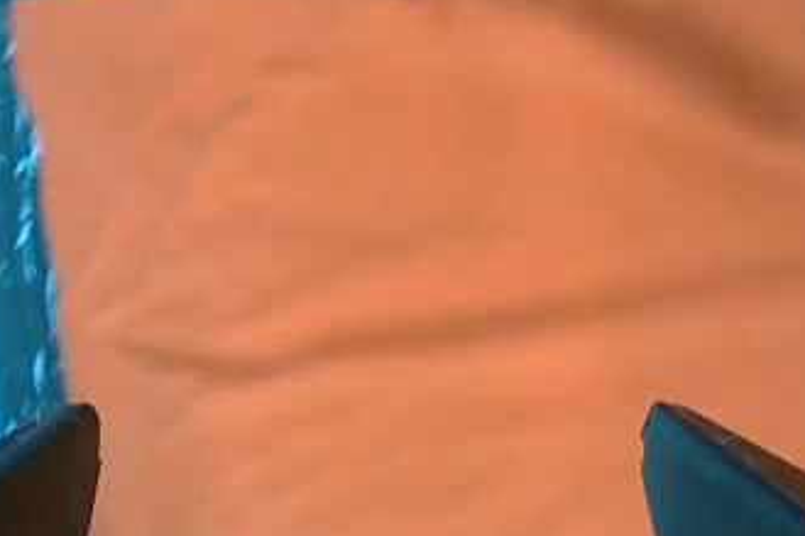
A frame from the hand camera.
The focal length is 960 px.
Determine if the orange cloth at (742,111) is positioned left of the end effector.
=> no
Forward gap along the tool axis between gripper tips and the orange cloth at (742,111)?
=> about 10.5 cm
